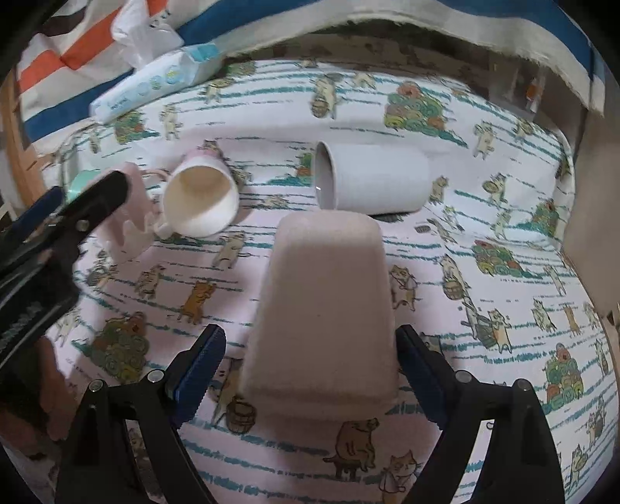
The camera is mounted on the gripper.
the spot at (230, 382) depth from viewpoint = 0.131 m.
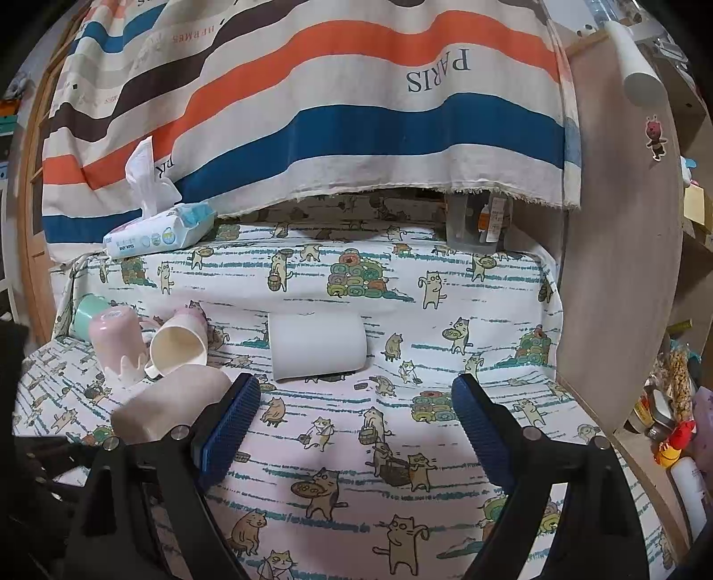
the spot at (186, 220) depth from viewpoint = 0.350 m.
